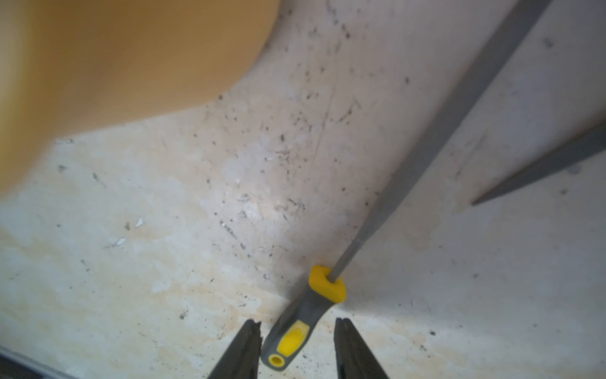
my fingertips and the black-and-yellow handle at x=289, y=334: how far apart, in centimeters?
0.8 cm

